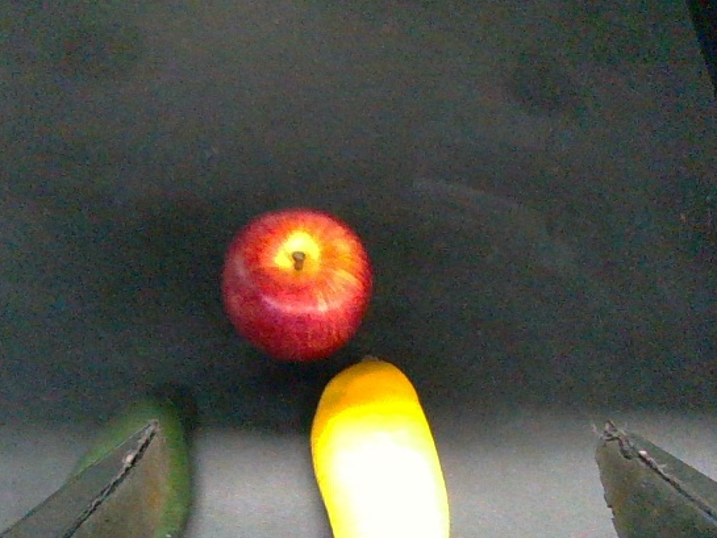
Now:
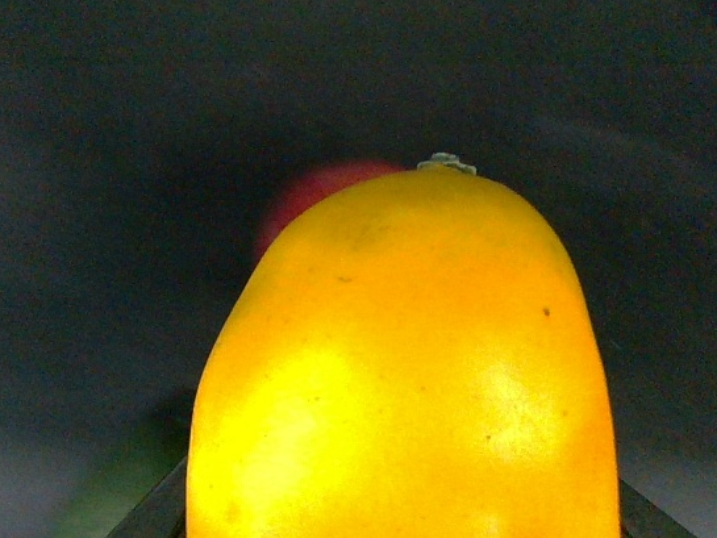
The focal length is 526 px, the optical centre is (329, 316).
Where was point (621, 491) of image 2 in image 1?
on the gripper
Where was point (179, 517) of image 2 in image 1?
on the gripper
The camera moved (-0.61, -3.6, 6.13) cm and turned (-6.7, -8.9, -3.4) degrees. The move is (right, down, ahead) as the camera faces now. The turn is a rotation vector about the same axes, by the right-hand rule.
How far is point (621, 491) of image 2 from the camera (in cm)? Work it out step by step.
Same point in image 1: it moves with the camera, so can't triangulate
Depth by eye ~ 7.5 cm
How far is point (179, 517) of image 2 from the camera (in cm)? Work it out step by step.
Same point in image 1: it moves with the camera, so can't triangulate
Depth by eye ~ 7.3 cm
